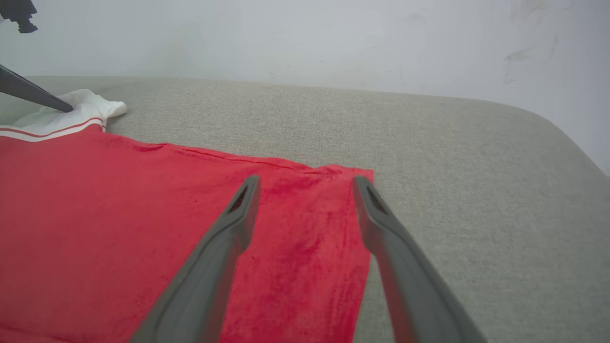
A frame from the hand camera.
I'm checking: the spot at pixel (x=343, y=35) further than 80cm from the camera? No.
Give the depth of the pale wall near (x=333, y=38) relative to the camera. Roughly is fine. 44cm.
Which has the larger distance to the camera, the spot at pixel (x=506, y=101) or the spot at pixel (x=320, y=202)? The spot at pixel (x=506, y=101).
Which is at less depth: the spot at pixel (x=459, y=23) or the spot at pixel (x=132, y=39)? The spot at pixel (x=459, y=23).
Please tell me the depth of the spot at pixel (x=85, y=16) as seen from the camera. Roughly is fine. 48cm.
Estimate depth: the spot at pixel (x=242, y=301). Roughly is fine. 14cm.
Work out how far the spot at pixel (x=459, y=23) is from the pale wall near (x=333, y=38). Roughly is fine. 22cm.
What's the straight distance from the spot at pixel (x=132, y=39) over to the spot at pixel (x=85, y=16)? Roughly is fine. 11cm.
